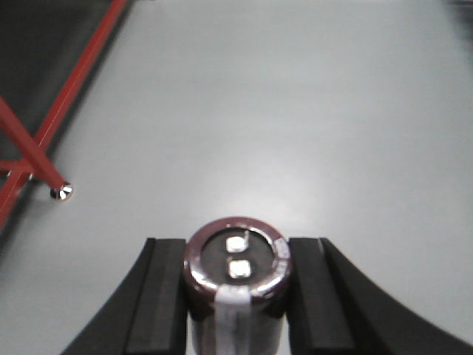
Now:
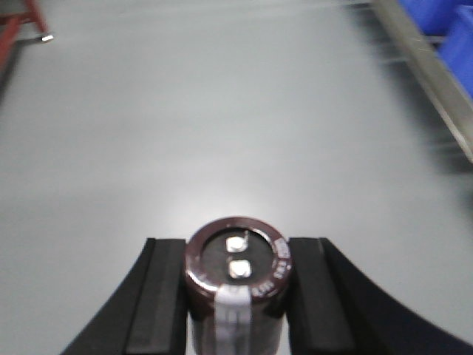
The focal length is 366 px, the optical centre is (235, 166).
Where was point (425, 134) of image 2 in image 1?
out of view
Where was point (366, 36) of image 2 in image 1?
[465, 33]
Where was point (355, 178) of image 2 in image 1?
[429, 168]
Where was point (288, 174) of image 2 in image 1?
[360, 153]
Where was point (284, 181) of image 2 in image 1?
[355, 159]
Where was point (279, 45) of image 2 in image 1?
[371, 31]
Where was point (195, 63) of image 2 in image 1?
[284, 39]
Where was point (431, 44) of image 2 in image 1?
out of view
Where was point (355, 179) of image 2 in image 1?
[429, 169]
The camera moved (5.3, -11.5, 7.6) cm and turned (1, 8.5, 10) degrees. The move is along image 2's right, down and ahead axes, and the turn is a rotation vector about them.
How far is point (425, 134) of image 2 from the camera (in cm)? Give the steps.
In image 1: out of view, so can't triangulate
Depth by eye ≈ 146.6 cm
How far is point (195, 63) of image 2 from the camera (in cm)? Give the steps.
In image 1: (284, 39)
Lens distortion: small
Corrected for the turn = (284, 39) rotated by (-1, -8.5, -10) degrees = (208, 45)
Shift in y = 45 − 63 = -18 px
Pixels from centre = 45 − 166 = -121 px
Depth = (focal length × move down − pixels from centre × move ahead) ÷ shift = (366 × (-11.5) − (-121) × 7.6) ÷ (-18) = (-4209 − (-919.6)) ÷ (-18) = -3289.4 ÷ (-18) = 182.7 cm
